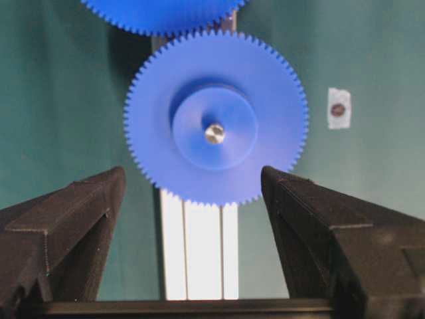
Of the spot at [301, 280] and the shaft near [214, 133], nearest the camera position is the spot at [301, 280].
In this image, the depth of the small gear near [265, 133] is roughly 285 mm.
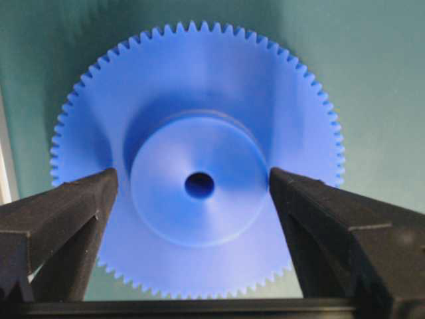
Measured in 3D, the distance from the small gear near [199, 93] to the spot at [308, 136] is 48 mm.
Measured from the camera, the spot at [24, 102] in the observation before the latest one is 348 mm away.
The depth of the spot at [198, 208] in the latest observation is 171 mm.
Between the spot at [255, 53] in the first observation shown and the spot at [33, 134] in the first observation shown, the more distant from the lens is the spot at [33, 134] in the first observation shown.
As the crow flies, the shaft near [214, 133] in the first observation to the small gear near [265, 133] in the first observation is 40 mm.
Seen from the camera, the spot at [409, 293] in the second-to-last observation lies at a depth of 79 mm.
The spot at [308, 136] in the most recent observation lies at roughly 173 mm from the camera.
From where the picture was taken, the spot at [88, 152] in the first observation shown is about 356 mm away.
